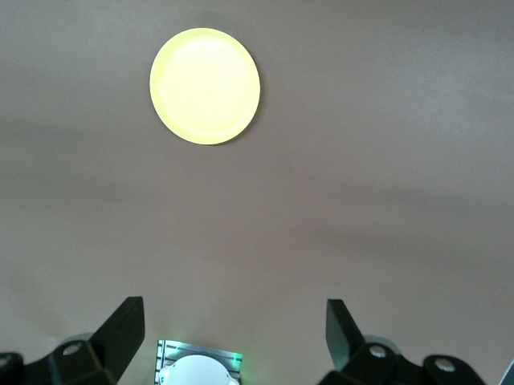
(1) Width across the yellow plate, please. Give it in centimeters.
Solution: 18.4
(2) Estimate depth: the yellow plate. Give it in centimeters.
Solution: 52.2
